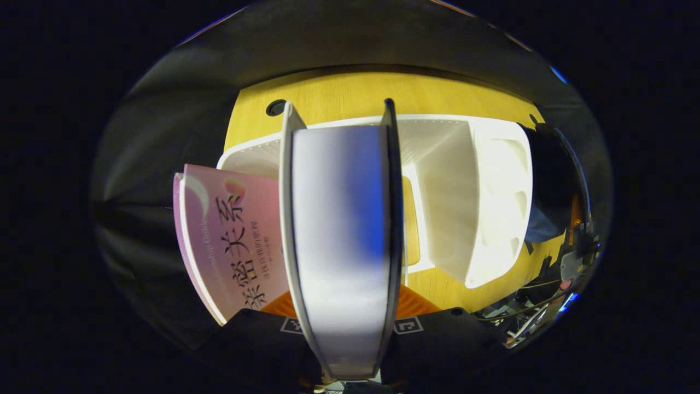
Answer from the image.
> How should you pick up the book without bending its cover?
Grip it gently across its thickness
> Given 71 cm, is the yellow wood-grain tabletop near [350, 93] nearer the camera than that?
yes
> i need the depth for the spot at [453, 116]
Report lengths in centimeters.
approximately 11.8 cm
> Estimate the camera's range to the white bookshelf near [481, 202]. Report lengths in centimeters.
approximately 13.3 cm
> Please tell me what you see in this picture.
My wide-angle view shows a pink book with Chinese writing and a white rack on a yellow wood-grain table, with a tall pale object in front of me and dark surroundings.
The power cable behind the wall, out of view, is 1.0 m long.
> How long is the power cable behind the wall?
1.0 m
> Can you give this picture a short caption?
Pink book beside a white rack
